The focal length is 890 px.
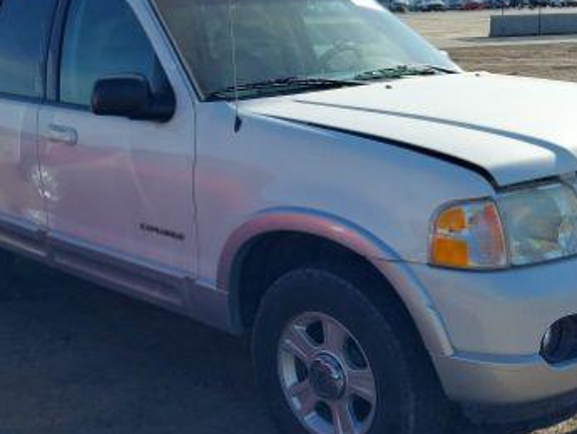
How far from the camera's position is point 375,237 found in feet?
10.4

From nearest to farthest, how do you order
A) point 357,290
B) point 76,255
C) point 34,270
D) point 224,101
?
1. point 357,290
2. point 224,101
3. point 76,255
4. point 34,270

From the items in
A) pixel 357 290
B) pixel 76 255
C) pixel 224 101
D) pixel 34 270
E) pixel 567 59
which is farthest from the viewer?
pixel 567 59

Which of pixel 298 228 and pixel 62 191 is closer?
pixel 298 228

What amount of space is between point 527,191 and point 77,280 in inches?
160

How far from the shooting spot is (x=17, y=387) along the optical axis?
4613 mm

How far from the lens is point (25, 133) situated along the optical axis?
4.87 meters

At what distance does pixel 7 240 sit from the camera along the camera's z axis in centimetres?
527

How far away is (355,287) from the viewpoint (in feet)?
10.8

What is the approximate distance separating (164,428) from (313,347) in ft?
3.26

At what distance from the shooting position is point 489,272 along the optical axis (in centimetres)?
300

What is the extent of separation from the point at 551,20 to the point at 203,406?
3270 cm

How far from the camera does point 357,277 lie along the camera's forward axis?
335cm

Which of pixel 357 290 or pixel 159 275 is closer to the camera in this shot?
pixel 357 290

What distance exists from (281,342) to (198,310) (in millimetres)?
561

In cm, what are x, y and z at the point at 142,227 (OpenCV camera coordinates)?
(-69, 5, 422)

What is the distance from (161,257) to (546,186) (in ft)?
6.05

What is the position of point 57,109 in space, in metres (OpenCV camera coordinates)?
(-1.21, -0.56, 4.65)

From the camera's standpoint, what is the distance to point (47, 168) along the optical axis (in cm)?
474

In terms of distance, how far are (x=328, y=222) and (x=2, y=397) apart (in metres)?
2.19

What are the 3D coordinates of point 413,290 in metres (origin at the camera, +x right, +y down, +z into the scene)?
(0.44, 0.26, 3.09)

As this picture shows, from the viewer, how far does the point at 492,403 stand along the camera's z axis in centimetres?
309

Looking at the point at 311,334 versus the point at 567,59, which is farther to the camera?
the point at 567,59
